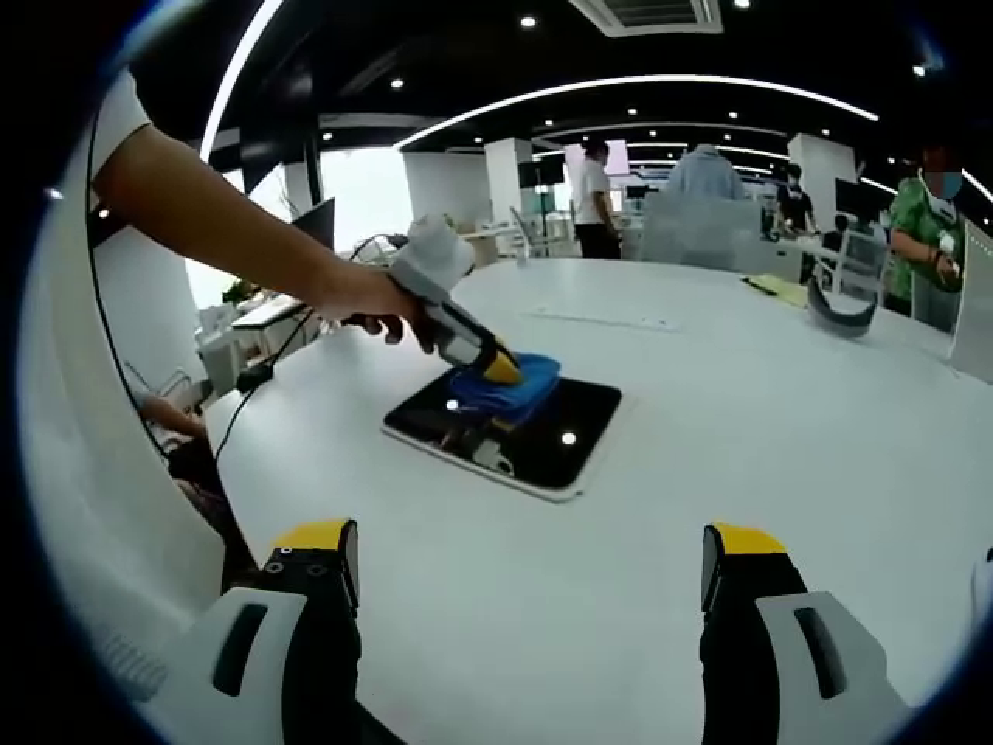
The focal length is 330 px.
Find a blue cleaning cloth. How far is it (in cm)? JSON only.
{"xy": [508, 402], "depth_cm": 33.1}
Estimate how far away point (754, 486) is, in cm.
20.0
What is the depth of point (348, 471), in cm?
28.7
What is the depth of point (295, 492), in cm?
26.0
